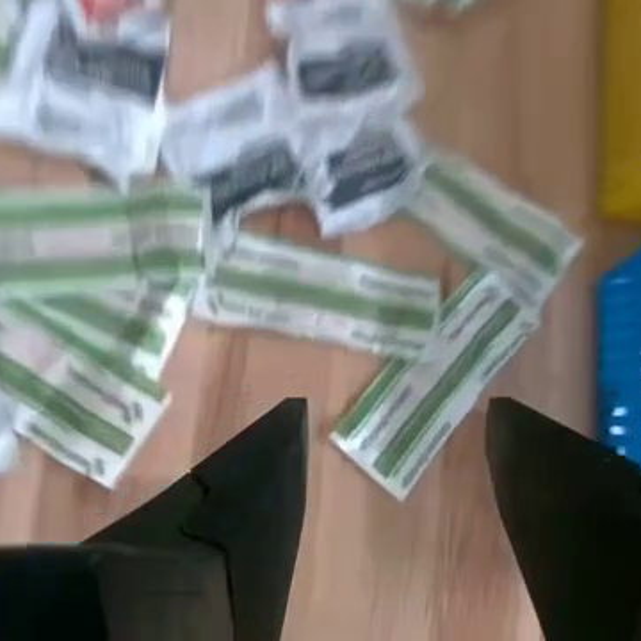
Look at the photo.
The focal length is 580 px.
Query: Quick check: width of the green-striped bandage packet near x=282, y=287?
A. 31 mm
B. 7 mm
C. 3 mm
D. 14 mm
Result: A. 31 mm
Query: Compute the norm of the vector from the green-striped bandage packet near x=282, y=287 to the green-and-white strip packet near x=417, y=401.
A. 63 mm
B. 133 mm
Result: A. 63 mm
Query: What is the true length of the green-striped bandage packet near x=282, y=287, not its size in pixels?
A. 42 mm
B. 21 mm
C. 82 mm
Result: C. 82 mm
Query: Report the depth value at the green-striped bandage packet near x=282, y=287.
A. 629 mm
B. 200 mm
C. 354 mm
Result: B. 200 mm
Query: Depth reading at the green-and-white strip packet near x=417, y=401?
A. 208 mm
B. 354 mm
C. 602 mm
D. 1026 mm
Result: A. 208 mm
